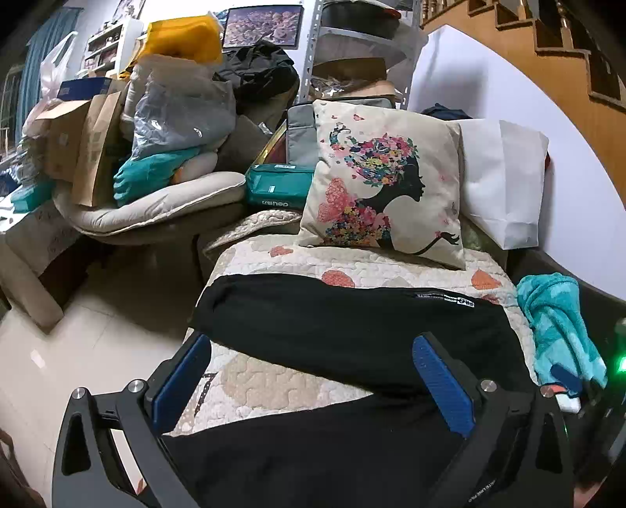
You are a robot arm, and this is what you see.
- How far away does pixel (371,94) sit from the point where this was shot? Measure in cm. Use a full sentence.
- Measured from the camera, pixel (371,94) is 69.6 cm away.
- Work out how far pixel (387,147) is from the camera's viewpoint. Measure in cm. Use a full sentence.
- From the lens, pixel (387,147) is about 44.7 cm away.
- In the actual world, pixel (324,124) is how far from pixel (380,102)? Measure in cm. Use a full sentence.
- Going straight from pixel (324,124) to pixel (380,102) covers 34.9 cm.
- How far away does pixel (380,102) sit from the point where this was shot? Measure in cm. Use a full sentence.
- In camera coordinates, pixel (380,102) has a depth of 66.0 cm.
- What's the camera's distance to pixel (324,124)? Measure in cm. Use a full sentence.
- The distance between the lens and pixel (324,124) is 48.9 cm.
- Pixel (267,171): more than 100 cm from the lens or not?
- no
